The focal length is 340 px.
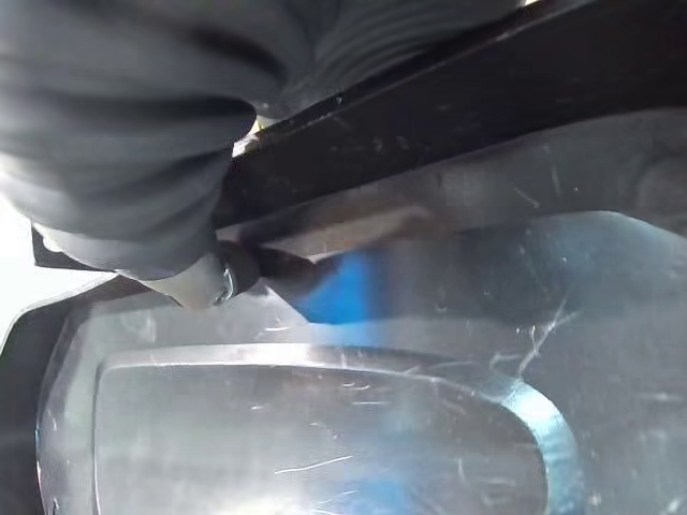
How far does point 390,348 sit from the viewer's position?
11.1 cm

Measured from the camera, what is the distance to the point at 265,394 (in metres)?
0.132

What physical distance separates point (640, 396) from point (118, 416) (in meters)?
0.225

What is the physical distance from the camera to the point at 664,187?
81mm

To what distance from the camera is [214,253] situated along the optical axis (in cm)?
10.1

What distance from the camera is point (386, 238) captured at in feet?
0.373

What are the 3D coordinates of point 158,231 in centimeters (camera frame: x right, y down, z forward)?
(-3.8, -1.0, 7.6)

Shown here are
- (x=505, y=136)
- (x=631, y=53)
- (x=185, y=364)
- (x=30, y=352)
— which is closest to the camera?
(x=631, y=53)

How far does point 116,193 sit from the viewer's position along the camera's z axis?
0.063 meters

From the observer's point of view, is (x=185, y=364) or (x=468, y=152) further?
(x=185, y=364)

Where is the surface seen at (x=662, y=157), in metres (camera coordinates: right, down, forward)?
(0.082, -0.029, 0.081)

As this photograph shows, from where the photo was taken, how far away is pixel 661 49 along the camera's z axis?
0.068 metres

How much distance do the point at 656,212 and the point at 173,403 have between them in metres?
0.188

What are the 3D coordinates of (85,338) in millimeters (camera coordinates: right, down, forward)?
(-148, 39, 210)

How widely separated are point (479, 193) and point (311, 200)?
0.191ft

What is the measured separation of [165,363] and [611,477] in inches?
6.71

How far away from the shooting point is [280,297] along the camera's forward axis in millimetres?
133

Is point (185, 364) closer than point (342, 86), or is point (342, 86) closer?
point (342, 86)

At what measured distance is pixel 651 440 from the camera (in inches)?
3.19

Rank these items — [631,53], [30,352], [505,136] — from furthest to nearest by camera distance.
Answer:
[30,352] → [505,136] → [631,53]

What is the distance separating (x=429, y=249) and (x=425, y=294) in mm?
14

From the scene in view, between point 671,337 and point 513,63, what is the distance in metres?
0.075
